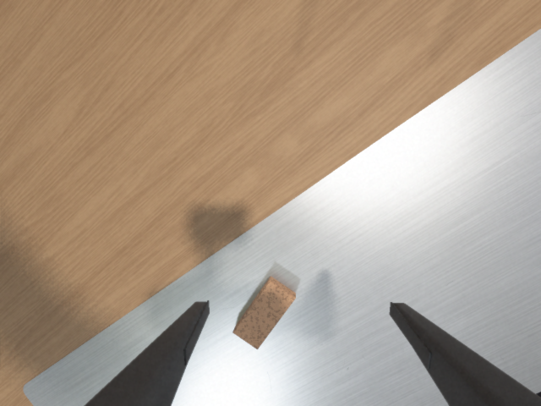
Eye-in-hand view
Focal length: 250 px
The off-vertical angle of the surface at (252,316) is 90 degrees.
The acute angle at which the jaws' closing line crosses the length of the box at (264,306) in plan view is 56 degrees.
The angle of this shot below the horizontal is 80 degrees.
